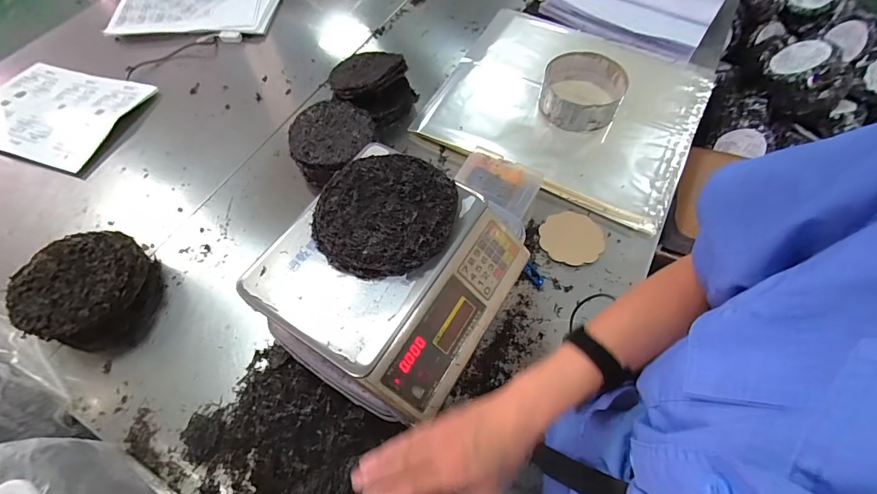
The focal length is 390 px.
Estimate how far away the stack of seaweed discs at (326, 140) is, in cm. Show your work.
Opposite edges: (302, 174), (368, 112)
Actual span ≈ 22.7 cm
Span in pixels = √((368 - 302)² + (174 - 112)²) = 91 px
Distance from the camera = focal length · actual span / span in pixels = 390 · 22.7 / 91 = 97.3 cm
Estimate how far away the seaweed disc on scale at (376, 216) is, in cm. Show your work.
Opposite edges: (312, 213), (458, 213)
Actual span ≈ 21.5 cm
Span in pixels = 458 - 312 = 146 px
Distance from the camera = focal length · actual span / span in pixels = 390 · 21.5 / 146 = 57.4 cm
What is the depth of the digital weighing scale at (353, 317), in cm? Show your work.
Opposite edges: (484, 153), (342, 393)
Actual span ≈ 42.5 cm
Span in pixels = √((484 - 342)² + (393 - 153)²) = 279 px
Distance from the camera = focal length · actual span / span in pixels = 390 · 42.5 / 279 = 59.4 cm
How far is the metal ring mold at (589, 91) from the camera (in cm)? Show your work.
Opposite edges: (540, 90), (627, 90)
Actual span ≈ 22.6 cm
Span in pixels = 627 - 540 = 87 px
Distance from the camera = focal length · actual span / span in pixels = 390 · 22.6 / 87 = 101.3 cm
